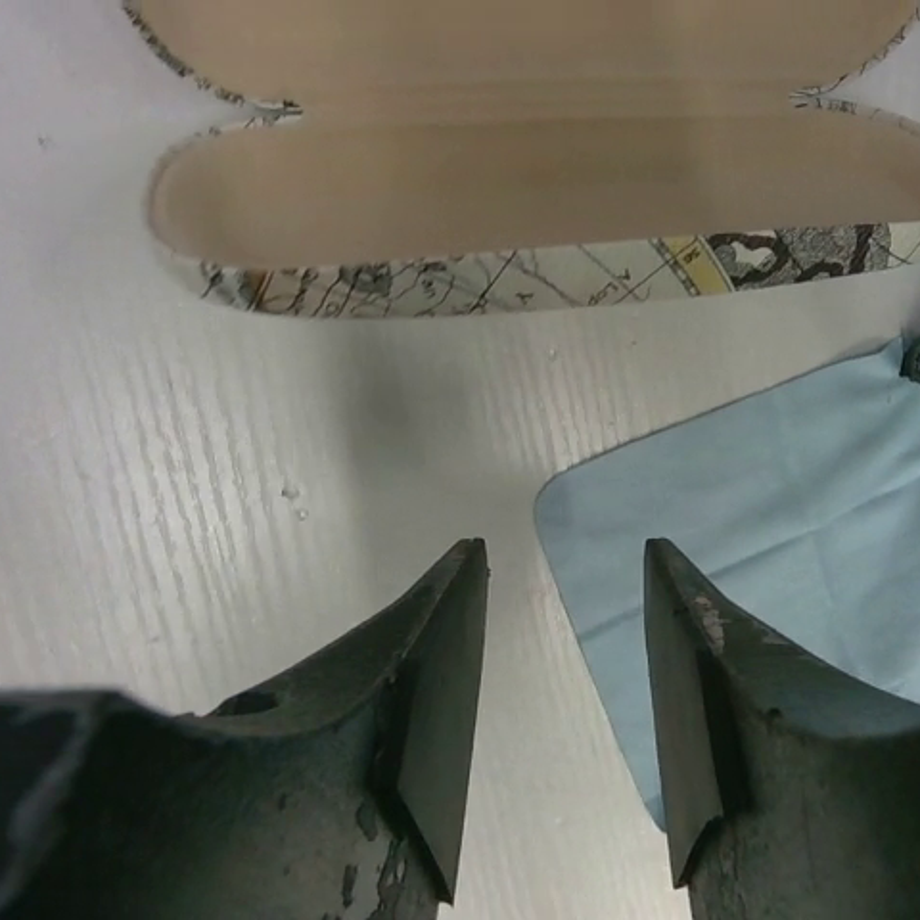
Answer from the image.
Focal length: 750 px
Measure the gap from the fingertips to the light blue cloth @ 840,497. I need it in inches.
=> I estimate 3.5in.
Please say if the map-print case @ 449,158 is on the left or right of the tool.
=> Left, I think.
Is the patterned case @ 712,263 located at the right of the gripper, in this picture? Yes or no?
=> yes
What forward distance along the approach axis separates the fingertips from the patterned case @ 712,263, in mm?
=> 26mm ahead.
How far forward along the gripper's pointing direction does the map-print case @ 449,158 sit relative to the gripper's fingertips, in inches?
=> Roughly 2.2in ahead of the tips.
